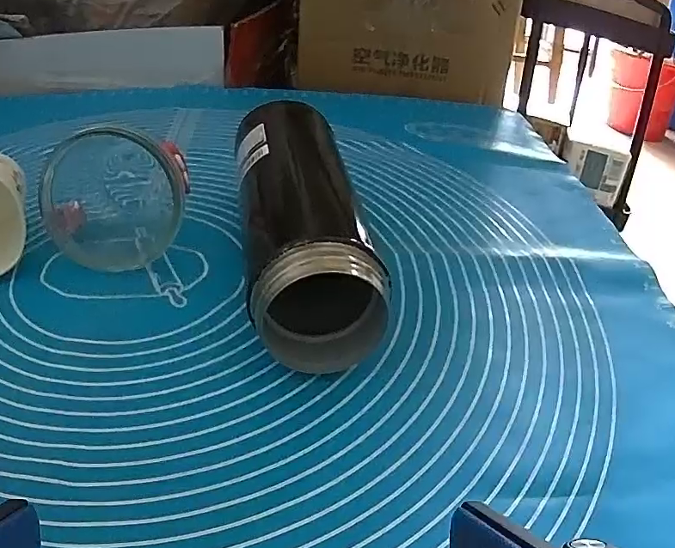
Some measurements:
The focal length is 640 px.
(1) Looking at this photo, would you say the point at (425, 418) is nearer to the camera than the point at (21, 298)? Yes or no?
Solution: yes
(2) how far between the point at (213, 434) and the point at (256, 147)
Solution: 18 cm
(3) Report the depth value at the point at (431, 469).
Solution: 25 cm
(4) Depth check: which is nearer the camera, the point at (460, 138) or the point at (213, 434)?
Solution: the point at (213, 434)
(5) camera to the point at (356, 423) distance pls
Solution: 27 cm
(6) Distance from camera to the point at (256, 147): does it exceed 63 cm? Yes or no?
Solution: no
